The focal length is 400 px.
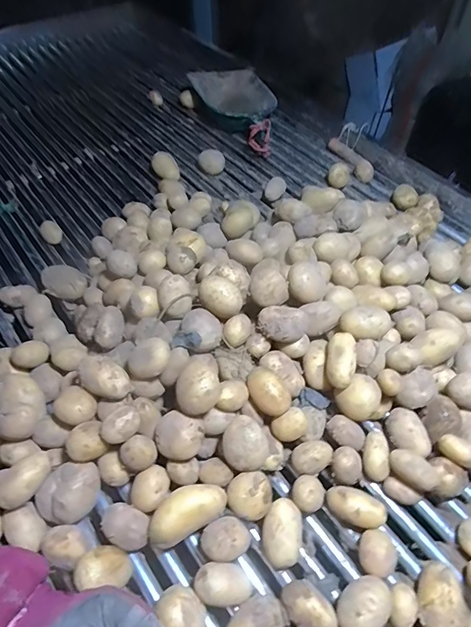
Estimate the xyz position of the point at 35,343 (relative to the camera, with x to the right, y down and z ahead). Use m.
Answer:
(-0.277, 0.042, 0.550)

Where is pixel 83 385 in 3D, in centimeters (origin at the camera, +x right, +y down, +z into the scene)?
(-18.2, 8.7, 47.4)

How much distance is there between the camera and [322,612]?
1.237 feet

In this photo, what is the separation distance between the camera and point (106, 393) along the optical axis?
466 millimetres

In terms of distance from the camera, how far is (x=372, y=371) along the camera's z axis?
51.1 centimetres

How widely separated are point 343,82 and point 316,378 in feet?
7.744

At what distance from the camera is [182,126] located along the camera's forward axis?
3.433 ft

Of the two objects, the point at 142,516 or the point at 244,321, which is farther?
the point at 244,321

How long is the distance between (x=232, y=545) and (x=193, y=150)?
2.977 feet

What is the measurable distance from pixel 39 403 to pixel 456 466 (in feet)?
1.690

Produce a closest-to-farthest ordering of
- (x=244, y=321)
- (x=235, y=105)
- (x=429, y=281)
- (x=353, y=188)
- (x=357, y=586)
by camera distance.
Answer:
(x=357, y=586) → (x=244, y=321) → (x=429, y=281) → (x=353, y=188) → (x=235, y=105)

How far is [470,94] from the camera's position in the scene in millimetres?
1758

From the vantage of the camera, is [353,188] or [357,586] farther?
[353,188]

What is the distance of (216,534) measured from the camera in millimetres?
418

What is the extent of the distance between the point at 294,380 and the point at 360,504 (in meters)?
0.162

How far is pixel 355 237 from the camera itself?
69.3 cm

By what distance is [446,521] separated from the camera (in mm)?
473

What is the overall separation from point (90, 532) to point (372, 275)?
1.756ft

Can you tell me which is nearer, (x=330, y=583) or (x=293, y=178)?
(x=330, y=583)

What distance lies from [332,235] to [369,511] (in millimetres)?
394

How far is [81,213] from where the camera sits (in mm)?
825

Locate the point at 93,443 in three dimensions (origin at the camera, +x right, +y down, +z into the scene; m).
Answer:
(-0.159, 0.146, 0.439)

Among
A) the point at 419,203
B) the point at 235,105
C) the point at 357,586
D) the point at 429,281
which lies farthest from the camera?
the point at 235,105
